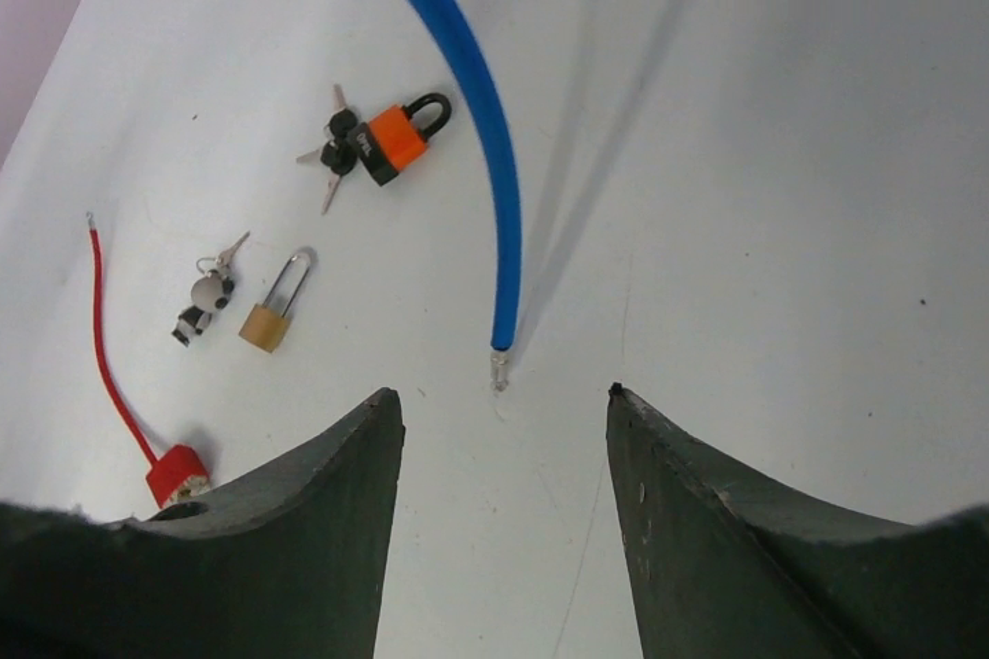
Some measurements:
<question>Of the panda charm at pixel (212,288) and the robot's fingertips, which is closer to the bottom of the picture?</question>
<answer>The robot's fingertips are closer to the bottom edge than the panda charm at pixel (212,288).</answer>
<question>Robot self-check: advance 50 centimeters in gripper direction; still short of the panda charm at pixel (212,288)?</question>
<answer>No</answer>
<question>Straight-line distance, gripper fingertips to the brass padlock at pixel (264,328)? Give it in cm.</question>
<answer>About 30.5 centimeters straight-line.</answer>
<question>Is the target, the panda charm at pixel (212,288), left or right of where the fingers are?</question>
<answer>Left, I think.</answer>
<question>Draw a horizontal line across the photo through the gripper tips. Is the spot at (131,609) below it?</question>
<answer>Yes.</answer>
